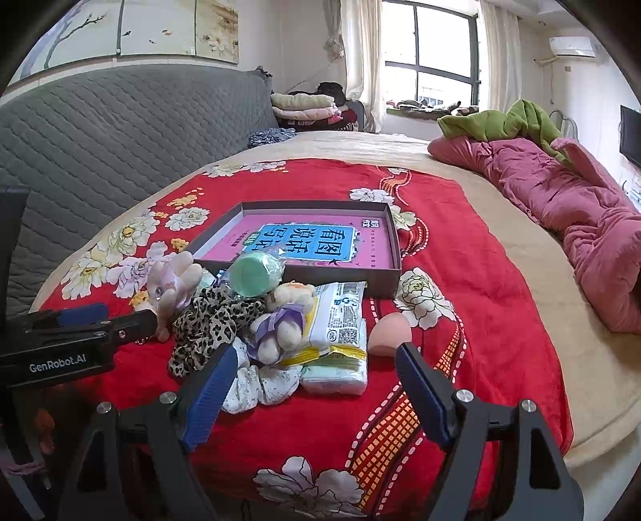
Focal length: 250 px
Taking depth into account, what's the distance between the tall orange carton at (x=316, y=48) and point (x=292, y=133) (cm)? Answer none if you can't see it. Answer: none
Find the pink makeup sponge. Give the pixel, then the depth in cm. Answer none if you can't see it. Answer: (x=389, y=333), 21.0 cm
